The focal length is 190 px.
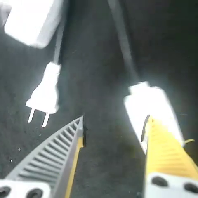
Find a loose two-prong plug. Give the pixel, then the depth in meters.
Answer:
[45,93], 0.160 meters

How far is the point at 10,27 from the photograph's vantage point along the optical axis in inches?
5.07

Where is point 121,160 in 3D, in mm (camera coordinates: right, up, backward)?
(20, -57, -173)

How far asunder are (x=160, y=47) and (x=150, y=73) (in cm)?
2.2

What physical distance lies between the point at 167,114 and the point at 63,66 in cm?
9.7

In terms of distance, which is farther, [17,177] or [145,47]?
[145,47]

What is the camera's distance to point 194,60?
5.87 inches

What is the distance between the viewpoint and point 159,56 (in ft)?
0.496

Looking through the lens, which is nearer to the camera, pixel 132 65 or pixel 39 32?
pixel 39 32

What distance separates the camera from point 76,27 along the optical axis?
0.500 ft

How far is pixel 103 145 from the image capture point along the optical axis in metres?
0.172

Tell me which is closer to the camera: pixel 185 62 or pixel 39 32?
pixel 39 32

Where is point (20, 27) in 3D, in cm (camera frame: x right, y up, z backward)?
(-5.3, 4.8, -12.8)

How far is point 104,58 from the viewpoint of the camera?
155 mm

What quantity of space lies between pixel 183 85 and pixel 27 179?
0.132 m

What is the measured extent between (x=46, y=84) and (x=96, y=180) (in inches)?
3.97

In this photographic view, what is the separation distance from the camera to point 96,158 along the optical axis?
0.175 meters

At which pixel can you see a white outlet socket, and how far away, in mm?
(150, 103), 156 mm

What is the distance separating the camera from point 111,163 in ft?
0.573
